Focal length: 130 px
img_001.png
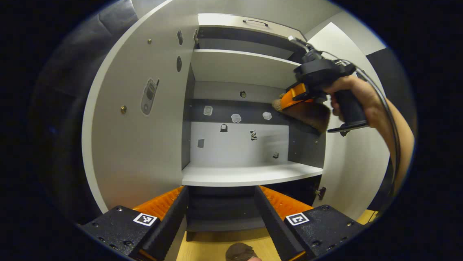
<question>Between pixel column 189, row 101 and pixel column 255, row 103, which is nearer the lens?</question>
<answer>pixel column 189, row 101</answer>
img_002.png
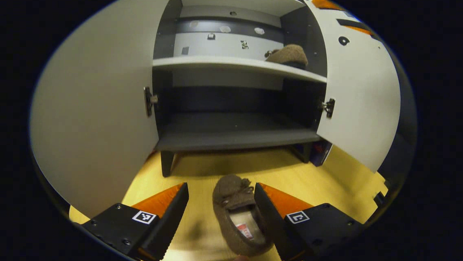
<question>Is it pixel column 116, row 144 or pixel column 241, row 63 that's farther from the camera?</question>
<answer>pixel column 241, row 63</answer>
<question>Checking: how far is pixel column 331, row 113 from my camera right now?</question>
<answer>~0.280 m</answer>
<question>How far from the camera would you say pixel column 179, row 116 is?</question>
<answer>~0.430 m</answer>
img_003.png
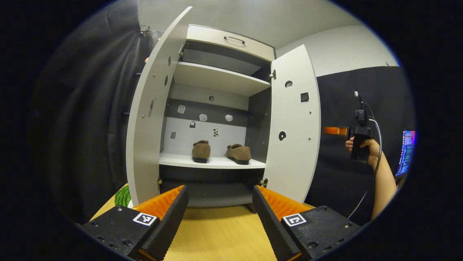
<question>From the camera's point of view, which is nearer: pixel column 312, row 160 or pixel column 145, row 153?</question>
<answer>pixel column 145, row 153</answer>
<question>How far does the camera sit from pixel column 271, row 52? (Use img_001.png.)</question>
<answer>~0.516 m</answer>
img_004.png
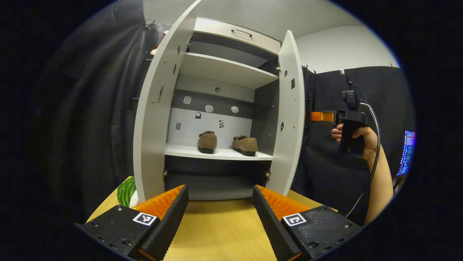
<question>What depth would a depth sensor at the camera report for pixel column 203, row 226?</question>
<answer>~0.363 m</answer>
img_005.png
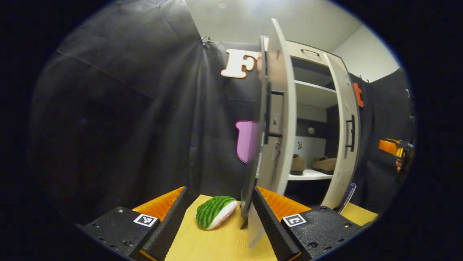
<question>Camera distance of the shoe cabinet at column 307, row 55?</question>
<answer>~0.495 m</answer>
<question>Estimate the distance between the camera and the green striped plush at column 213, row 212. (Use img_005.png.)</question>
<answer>~0.444 m</answer>
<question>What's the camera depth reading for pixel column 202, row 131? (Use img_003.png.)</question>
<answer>~0.721 m</answer>
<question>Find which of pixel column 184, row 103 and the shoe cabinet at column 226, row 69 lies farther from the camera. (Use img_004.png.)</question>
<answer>pixel column 184, row 103</answer>
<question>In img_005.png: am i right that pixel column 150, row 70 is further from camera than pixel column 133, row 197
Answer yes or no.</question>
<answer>yes</answer>
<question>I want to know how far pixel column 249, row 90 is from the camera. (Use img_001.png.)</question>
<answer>~0.598 m</answer>
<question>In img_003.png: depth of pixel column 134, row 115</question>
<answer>~0.165 m</answer>
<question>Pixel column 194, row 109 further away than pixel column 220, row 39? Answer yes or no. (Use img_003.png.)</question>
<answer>yes</answer>
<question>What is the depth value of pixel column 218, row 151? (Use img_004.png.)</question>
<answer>~0.580 m</answer>
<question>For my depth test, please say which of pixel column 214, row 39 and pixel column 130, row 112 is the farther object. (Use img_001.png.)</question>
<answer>pixel column 214, row 39</answer>
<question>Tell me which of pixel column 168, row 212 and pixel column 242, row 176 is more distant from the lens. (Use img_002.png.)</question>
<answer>pixel column 242, row 176</answer>
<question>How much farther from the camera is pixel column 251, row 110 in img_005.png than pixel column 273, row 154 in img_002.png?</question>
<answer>0.316 m</answer>
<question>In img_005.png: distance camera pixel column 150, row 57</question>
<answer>~0.347 m</answer>
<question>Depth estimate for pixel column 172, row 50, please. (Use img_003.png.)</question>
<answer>~0.289 m</answer>
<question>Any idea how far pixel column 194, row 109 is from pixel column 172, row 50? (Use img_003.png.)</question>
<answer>~0.432 m</answer>
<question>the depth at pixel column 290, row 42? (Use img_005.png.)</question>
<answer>~0.515 m</answer>
